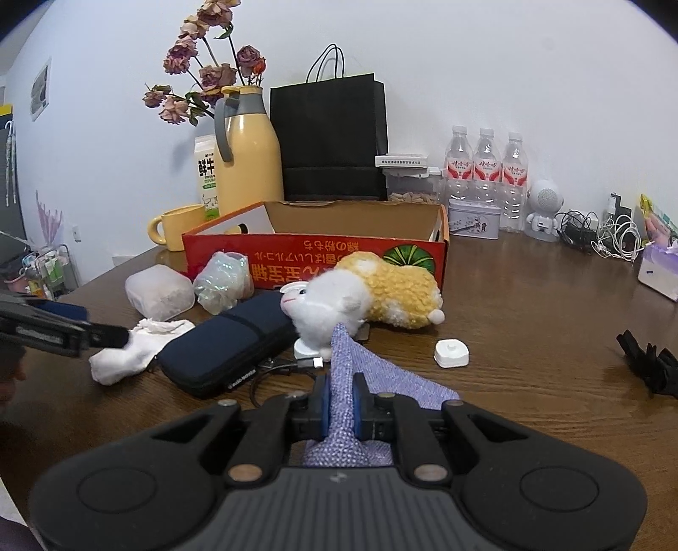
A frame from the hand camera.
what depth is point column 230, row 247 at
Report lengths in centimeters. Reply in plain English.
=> The distance between the lens and point column 230, row 247 is 35.3 cm.
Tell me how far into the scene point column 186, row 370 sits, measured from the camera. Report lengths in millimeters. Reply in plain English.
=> The estimated depth of point column 186, row 370 from the camera is 203 mm.
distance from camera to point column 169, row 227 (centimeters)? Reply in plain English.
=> From the lens, point column 169, row 227 is about 53.7 cm away.
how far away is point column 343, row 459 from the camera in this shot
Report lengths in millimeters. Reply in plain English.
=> Point column 343, row 459 appears at a camera distance of 85 mm.
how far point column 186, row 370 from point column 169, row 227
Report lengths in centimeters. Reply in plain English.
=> A string stretched from point column 186, row 370 to point column 169, row 227 would measure 44.7 cm.
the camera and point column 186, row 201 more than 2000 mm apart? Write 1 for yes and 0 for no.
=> 0
